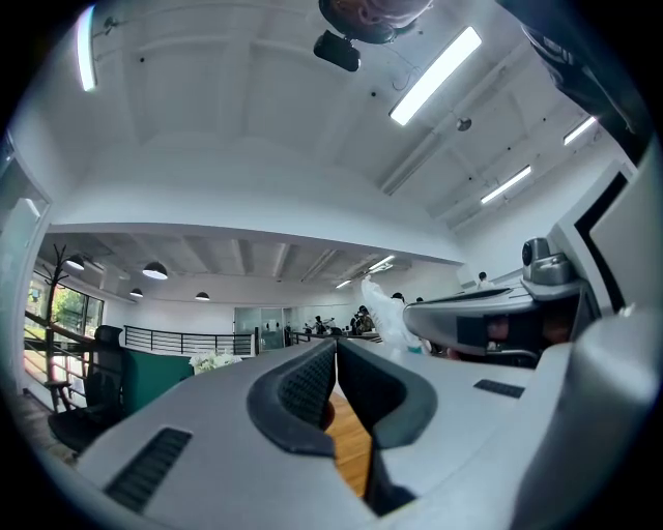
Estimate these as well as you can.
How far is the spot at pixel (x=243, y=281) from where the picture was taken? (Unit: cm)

About 541.5 centimeters

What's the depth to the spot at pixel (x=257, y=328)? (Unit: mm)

About 5120 millimeters

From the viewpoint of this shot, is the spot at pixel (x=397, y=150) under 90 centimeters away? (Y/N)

N

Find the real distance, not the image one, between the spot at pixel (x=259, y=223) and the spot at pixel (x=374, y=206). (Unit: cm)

About 174.9 centimeters

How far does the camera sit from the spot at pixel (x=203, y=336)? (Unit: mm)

About 4456 millimeters

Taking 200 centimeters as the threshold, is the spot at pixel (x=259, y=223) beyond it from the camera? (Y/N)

N

